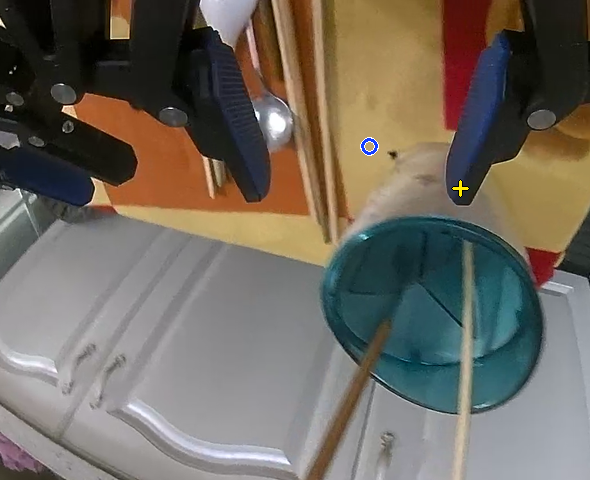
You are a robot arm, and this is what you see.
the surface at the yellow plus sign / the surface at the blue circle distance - 18.3 cm
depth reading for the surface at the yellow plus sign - 10.3 cm
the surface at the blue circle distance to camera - 27.8 cm
